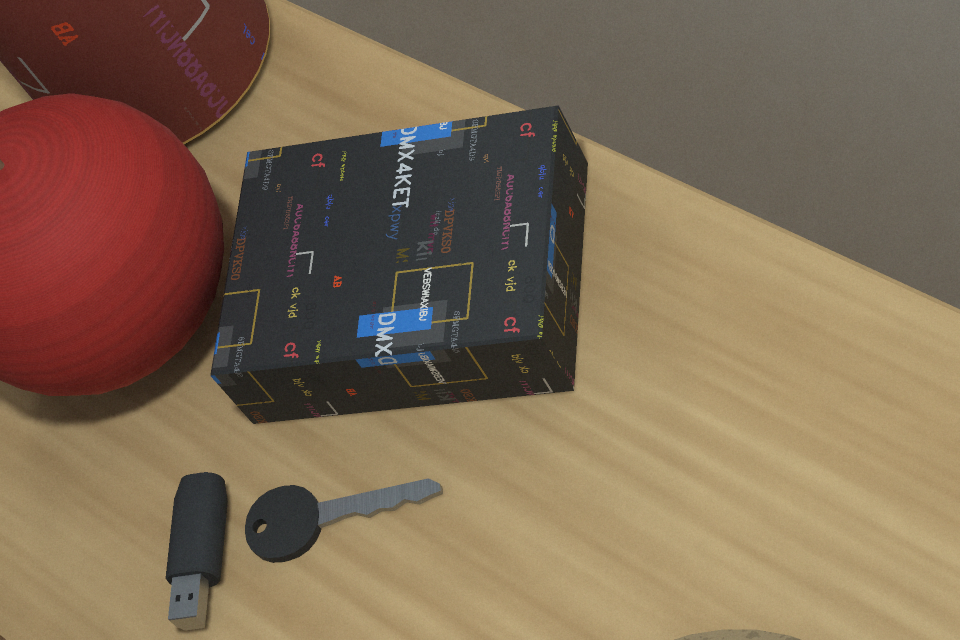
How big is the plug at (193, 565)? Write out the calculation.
Real span ≈ 4.2 cm
Edge pixels: (188, 629), (202, 472)
Apparent span = √((202 - 188)² + (629 - 472)²) = 158 px
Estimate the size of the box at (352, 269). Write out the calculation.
Real span ≈ 9.4 cm
Edge pixels: (225, 283), (582, 246)
Apparent span = √((582 - 225)² + (283 - 246)²) = 359 px
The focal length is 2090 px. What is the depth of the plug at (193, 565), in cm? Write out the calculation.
Distance = focal length · real span / apparent span = 2090 · 4.2 / 158 = 55.6 cm
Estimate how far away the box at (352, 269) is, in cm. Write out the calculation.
Distance = focal length · real span / apparent span = 2090 · 9.4 / 359 = 54.7 cm
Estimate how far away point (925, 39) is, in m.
0.726
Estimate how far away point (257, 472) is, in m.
0.551
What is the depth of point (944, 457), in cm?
48.7
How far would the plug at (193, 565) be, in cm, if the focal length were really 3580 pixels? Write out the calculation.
Distance = focal length · real span / apparent span = 3580 · 4.2 / 158 = 95.2 cm
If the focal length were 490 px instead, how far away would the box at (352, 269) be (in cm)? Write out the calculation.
Distance = focal length · real span / apparent span = 490 · 9.4 / 359 = 12.8 cm
